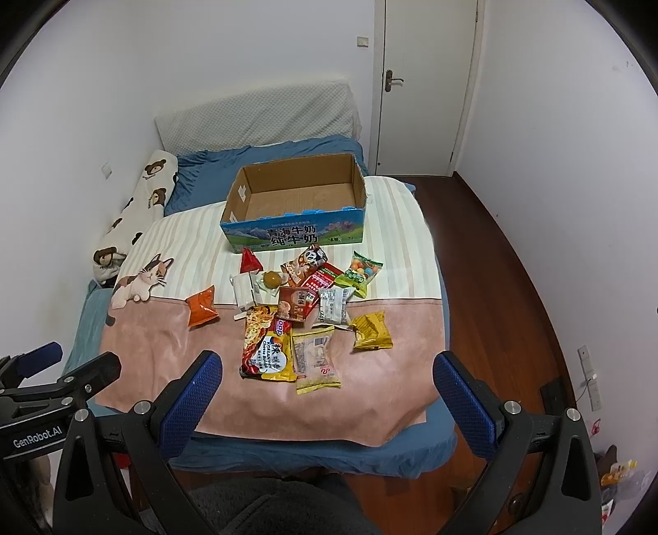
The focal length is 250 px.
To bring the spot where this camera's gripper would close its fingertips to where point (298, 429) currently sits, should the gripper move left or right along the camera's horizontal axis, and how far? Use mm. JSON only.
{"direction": "left", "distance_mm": 59}

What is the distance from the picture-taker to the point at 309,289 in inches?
21.99

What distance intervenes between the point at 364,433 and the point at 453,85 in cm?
228.1

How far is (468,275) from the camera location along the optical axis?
4.906 feet

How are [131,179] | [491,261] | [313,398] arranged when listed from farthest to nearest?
1. [491,261]
2. [131,179]
3. [313,398]

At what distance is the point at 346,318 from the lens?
505 millimetres

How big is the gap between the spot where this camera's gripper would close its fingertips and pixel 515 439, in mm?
100

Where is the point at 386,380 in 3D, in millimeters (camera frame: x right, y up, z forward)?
(116, -198, 457)

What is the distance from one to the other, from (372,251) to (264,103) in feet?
5.13

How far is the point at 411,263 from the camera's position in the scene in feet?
1.87

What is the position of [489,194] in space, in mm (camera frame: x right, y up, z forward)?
(1363, 699, 1735)

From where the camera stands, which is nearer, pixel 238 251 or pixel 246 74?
pixel 238 251

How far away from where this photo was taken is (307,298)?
0.55m

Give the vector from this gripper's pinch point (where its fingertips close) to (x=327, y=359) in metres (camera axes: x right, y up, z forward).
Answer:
(0.001, -0.118, 0.336)

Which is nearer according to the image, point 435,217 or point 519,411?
point 519,411

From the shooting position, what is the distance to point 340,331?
50.8 cm

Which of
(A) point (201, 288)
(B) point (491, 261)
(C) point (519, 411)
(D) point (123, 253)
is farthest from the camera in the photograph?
(B) point (491, 261)

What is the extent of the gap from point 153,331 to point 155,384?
0.13 metres

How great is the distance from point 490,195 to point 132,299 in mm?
2345

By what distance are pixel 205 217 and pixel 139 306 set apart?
33.0 centimetres

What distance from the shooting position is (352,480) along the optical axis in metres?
0.88

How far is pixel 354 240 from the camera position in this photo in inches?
23.75

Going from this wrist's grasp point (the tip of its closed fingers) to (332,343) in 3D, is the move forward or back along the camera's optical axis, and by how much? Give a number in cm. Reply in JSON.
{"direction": "forward", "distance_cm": 36.4}

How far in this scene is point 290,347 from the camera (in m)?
0.48

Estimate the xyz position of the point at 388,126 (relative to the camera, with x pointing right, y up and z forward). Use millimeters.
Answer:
(495, 1223, 1755)

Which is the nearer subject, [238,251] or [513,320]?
[238,251]

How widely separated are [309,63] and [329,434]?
1964 mm
